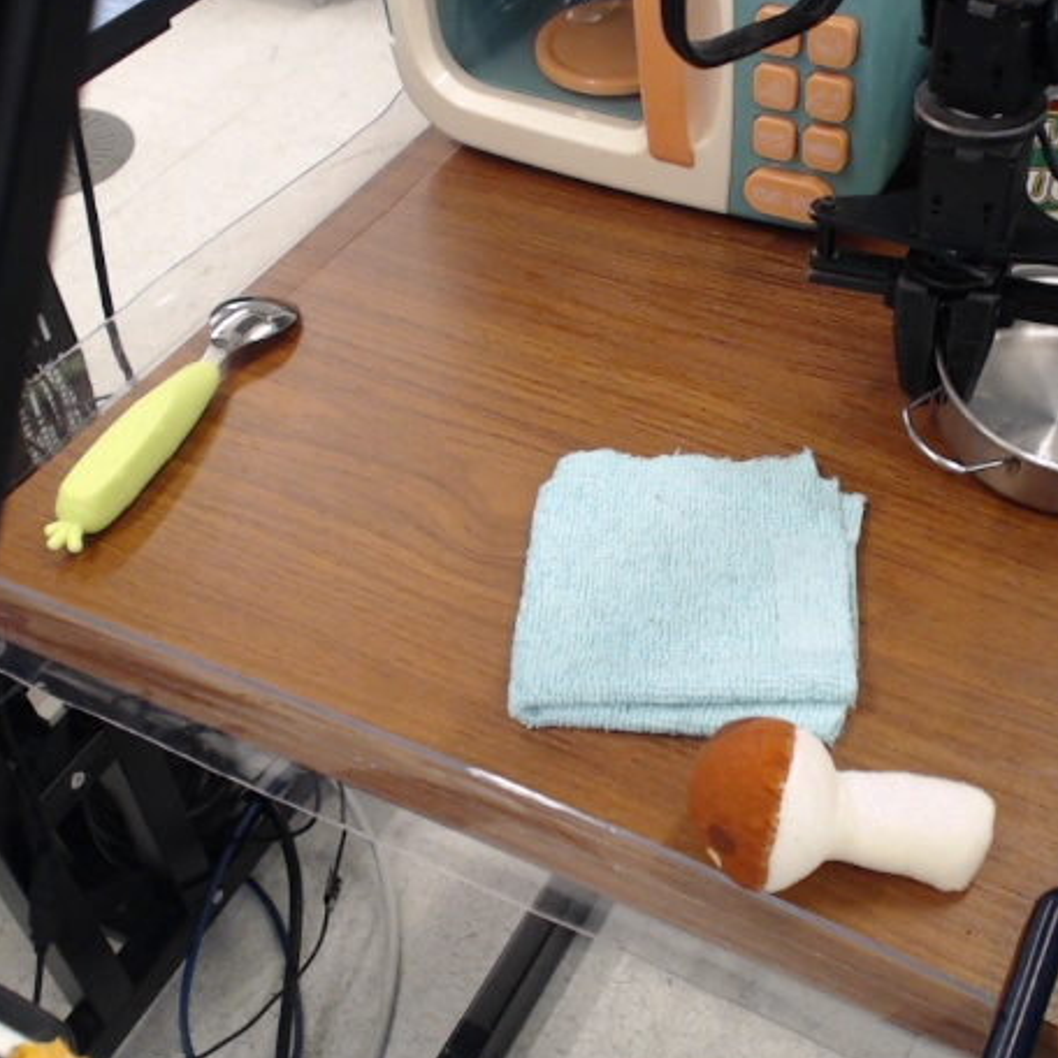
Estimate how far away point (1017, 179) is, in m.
0.44
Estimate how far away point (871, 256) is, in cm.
48.2
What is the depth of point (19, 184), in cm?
15.7
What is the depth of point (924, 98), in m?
0.43
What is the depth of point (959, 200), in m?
0.44
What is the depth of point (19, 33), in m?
0.15
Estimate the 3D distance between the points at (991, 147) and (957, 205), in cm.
2.3
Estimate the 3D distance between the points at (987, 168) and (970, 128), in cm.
1.9
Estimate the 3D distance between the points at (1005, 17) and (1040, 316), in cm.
10.5
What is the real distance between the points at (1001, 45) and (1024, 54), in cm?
0.7
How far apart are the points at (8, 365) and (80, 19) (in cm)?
4.0
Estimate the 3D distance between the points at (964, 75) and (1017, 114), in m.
0.02
